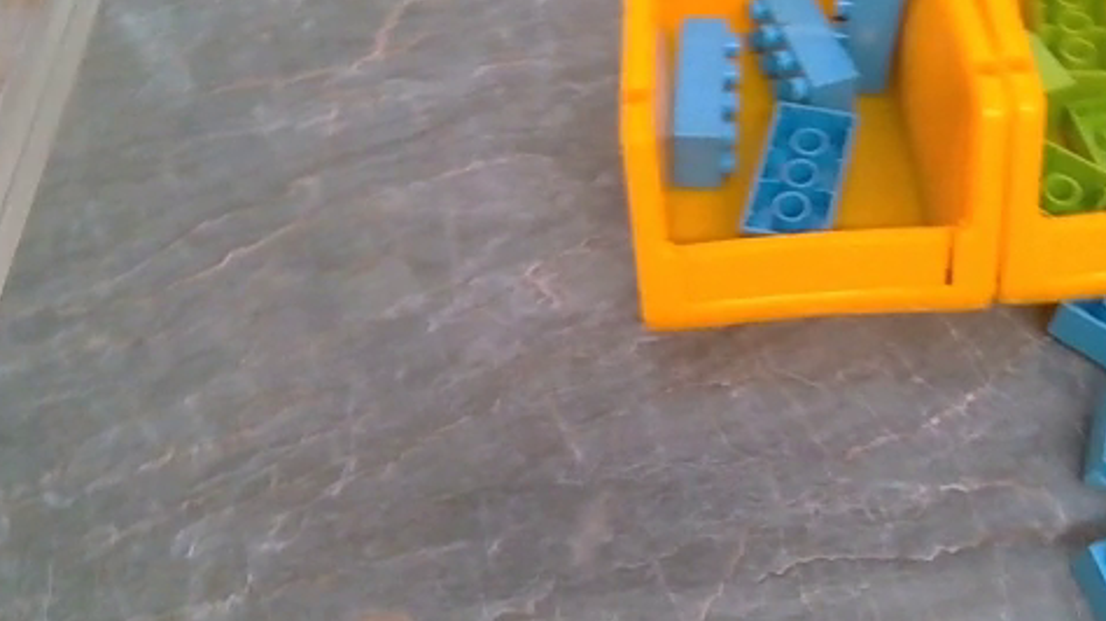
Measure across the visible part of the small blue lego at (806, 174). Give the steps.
True span ≈ 3.1 cm
Edge pixels: (761, 165), (841, 181)
Apparent span = √((841 − 761)² + (181 − 165)²) = 82 px
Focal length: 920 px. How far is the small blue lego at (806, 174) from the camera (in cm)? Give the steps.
Depth = focal length × true span / apparent span = 920 × 3.1 / 82 = 34.8 cm
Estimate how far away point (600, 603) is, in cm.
30.0
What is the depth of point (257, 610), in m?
0.306
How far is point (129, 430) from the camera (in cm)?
34.0
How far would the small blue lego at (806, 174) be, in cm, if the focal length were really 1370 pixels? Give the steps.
Depth = focal length × true span / apparent span = 1370 × 3.1 / 82 = 51.8 cm
